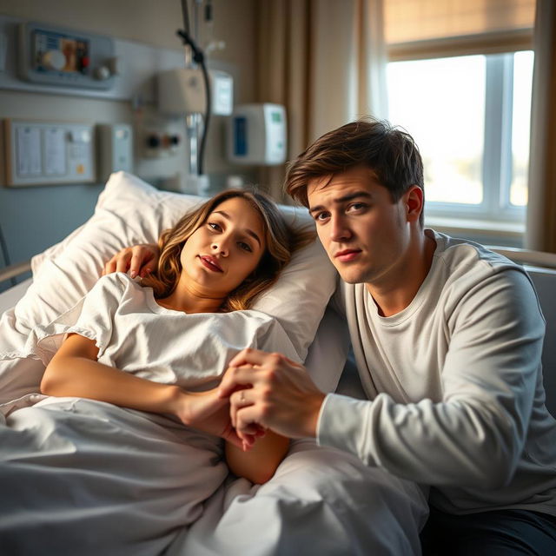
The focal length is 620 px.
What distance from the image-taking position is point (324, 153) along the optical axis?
4.16 ft

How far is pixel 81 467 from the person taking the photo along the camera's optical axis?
1.08m

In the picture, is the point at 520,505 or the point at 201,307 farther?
the point at 201,307

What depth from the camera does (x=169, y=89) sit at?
2842 mm

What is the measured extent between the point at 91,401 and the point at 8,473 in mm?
259

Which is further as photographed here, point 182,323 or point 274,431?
point 182,323

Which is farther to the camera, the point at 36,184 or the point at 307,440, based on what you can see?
the point at 36,184

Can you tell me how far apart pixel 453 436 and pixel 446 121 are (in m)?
2.66

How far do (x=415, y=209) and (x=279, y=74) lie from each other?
7.34 feet

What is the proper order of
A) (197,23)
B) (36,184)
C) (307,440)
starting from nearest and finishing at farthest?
(307,440)
(36,184)
(197,23)

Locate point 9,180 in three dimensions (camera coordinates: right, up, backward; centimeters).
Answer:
(-101, 37, -232)

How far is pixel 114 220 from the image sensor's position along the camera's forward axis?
185 centimetres

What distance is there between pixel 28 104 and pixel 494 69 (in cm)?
215

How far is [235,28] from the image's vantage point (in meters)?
3.31

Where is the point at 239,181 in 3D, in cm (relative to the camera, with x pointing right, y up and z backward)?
(-21, 51, -329)

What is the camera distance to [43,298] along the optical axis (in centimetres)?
165

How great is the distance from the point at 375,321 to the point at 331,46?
7.14 feet

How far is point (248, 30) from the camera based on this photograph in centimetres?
340

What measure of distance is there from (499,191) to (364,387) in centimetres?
201

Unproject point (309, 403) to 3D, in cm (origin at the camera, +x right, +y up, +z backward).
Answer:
(5, -21, -103)

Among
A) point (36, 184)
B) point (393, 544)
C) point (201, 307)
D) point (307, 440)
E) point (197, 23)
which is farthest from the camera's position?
point (197, 23)

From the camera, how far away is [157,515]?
1082mm

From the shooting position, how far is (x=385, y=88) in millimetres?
3078
